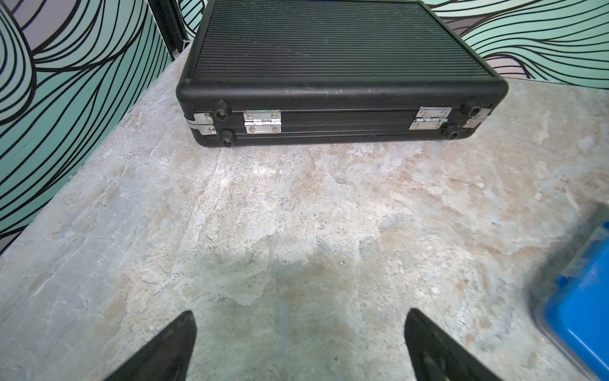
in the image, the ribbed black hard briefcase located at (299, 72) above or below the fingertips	above
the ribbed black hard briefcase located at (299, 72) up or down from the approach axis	up
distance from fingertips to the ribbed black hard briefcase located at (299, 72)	18 cm
